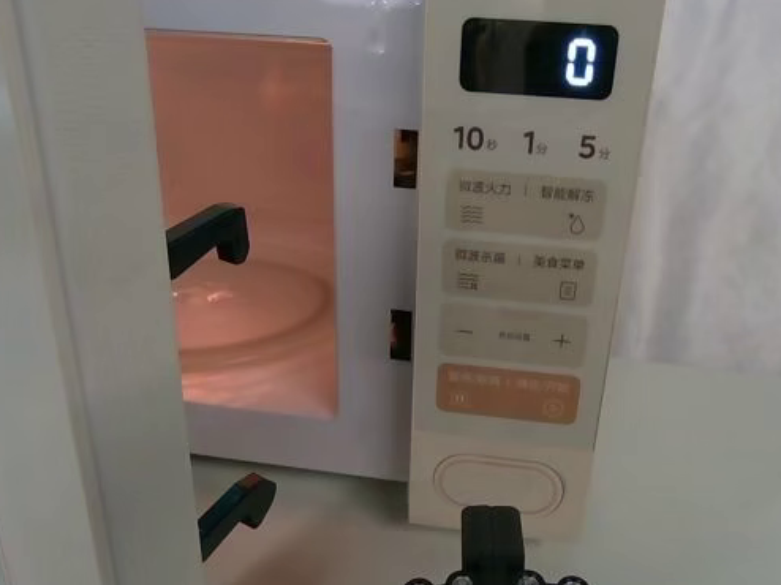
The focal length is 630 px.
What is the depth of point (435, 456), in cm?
27.4
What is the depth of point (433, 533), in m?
0.302
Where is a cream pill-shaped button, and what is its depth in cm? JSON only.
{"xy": [468, 478], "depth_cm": 27.5}
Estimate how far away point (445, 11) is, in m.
0.208
